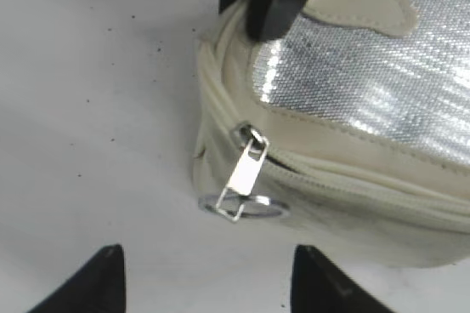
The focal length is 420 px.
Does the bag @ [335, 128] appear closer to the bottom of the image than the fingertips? Nope.
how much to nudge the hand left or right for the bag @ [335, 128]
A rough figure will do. Probably 2 inches to the right.
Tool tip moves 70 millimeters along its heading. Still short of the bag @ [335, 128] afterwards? nope
